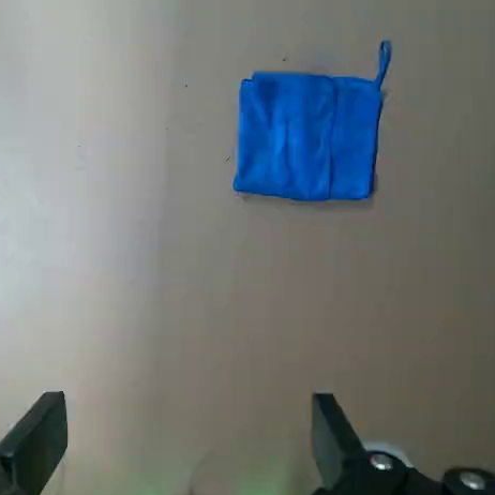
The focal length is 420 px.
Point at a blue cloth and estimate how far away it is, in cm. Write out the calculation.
Pixel: (306, 125)
Opposite edges: (240, 113), (378, 123)
Apparent size = √((378 - 240)² + (123 - 113)²) = 138 px
Physical size ≈ 16.9 cm
Distance from the camera = focal length × physical size / apparent size = 420 × 16.9 / 138 = 51.4 cm
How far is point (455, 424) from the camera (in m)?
0.607
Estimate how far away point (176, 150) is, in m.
0.525
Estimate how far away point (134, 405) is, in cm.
61.5
